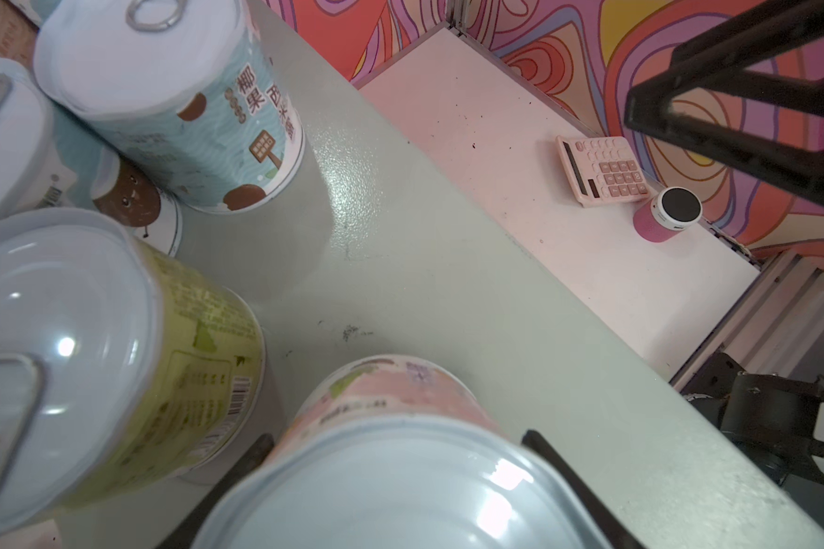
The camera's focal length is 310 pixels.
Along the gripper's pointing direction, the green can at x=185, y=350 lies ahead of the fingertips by 1.2 cm.
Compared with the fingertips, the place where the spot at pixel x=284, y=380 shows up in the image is higher.
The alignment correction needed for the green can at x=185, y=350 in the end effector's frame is 6.0 cm to the left and 2.8 cm up.
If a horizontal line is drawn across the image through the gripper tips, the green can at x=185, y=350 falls above it.
